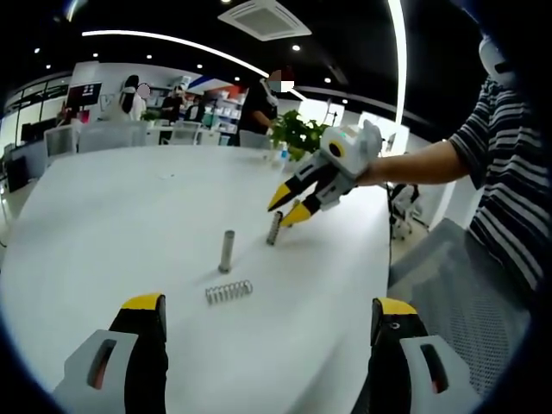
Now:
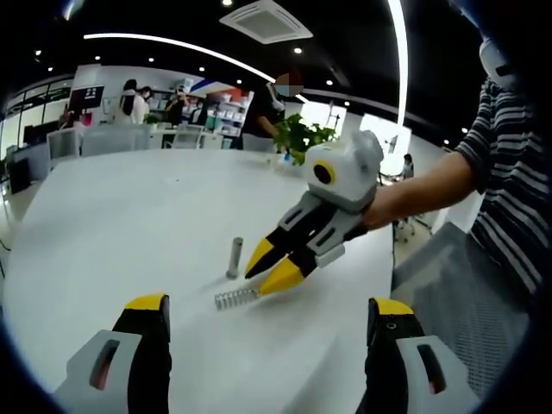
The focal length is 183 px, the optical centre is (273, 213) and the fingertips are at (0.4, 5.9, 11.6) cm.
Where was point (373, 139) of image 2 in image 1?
[375, 128]
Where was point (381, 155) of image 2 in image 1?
[380, 145]
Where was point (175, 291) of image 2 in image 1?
[170, 286]
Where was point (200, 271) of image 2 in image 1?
[193, 265]
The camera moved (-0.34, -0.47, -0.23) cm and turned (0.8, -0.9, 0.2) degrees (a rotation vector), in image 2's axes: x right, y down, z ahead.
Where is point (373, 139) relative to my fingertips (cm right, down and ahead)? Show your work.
Match in image 1: (375, 128)
Lens distortion: too large to triangulate
Depth by eye ≈ 14.6 cm
Right of the camera ≈ 9.6 cm
Down from the camera ≈ -7.1 cm
From the fingertips = (right, down, depth) − fingertips = (9.6, -7.1, 14.6) − (0.4, 5.9, 11.6) = (9.2, -13.0, 3.0) cm
Is that point where the fingertips would close? no
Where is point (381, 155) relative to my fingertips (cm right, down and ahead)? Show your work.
Match in image 1: (380, 145)
Lens distortion: too large to triangulate
Depth by eye ≈ 14.8 cm
Right of the camera ≈ 10.5 cm
Down from the camera ≈ -5.6 cm
From the fingertips = (right, down, depth) − fingertips = (10.5, -5.6, 14.8) − (0.4, 5.9, 11.6) = (10.1, -11.5, 3.2) cm
Is that point where the fingertips would close? no
